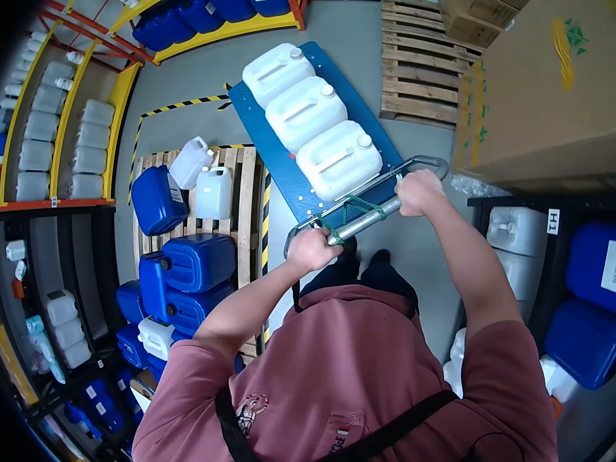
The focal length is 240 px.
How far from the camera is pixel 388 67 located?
44.61 inches

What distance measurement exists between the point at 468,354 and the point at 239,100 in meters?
1.583

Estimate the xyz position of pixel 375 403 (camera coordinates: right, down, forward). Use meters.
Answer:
(0.058, 0.165, 0.175)

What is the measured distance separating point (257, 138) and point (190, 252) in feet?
2.394

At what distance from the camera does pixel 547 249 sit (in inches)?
19.42

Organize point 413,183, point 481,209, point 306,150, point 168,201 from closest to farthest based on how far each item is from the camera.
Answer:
point 413,183, point 306,150, point 481,209, point 168,201

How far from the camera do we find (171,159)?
4.707 ft

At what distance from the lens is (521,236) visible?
2.338 feet

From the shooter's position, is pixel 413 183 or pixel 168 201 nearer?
pixel 413 183

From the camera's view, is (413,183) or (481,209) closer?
(413,183)

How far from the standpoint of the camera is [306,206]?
1.246m

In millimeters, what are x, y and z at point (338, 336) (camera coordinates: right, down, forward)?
(40, 149, 309)

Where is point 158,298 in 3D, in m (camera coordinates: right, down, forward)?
(-0.929, 0.413, 1.205)

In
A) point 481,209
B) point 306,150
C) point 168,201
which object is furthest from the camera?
point 168,201

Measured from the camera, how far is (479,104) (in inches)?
30.70

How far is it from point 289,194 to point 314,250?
82.5 centimetres

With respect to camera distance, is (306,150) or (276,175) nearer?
(306,150)

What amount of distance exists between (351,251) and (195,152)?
108.7cm

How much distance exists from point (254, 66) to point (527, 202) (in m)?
1.275

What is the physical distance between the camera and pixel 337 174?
80.9 cm

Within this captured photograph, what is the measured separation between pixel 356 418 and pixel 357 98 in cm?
135.7

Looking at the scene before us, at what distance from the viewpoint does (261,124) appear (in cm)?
124.8

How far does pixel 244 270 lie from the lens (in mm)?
1377
